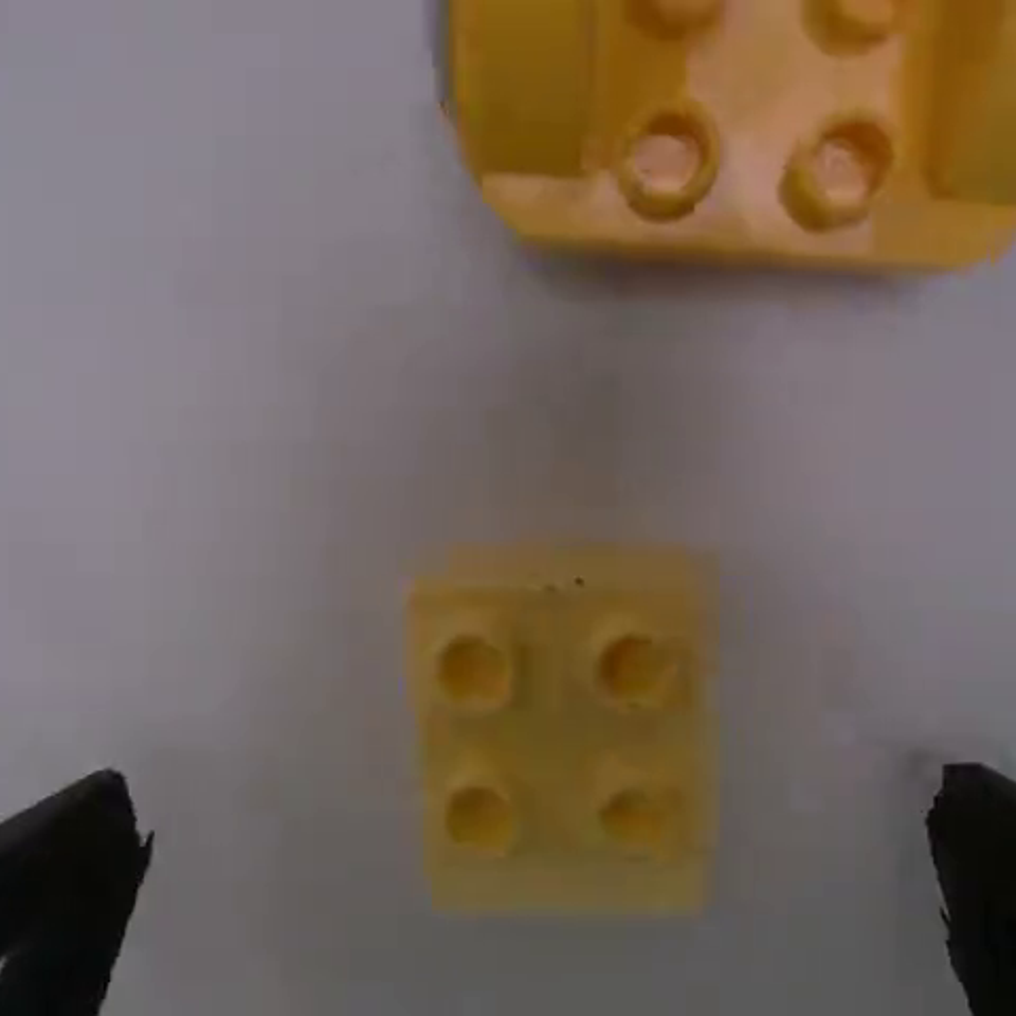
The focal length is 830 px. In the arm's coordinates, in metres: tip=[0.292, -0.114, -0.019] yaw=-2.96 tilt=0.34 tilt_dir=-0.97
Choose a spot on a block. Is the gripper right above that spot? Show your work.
Block: at (559, 731)
Where the gripper would land: (538, 816)
Offset right in the image: about 0.002 m
Offset up in the image: about 0.011 m
Image right, in the arm's axes = (cos(yaw), sin(yaw)) = (cos(-2.96), sin(-2.96)) = (-0.984, -0.181)
Image up, in the arm's axes = (-sin(yaw), cos(yaw)) = (0.181, -0.984)
Move = offset right * image right + offset up * image up = 0.002 * (-0.984, -0.181) + 0.011 * (0.181, -0.984) = (0.000, -0.011) m
New position = tip + move = (0.292, -0.114) + (0.000, -0.011) = (0.292, -0.125) m
Distance to move = sqrt(0.000^2 + (-0.011)^2) = 0.011 m
Lined up (within 0.02 m)? 0.011 < 0.02, so yes
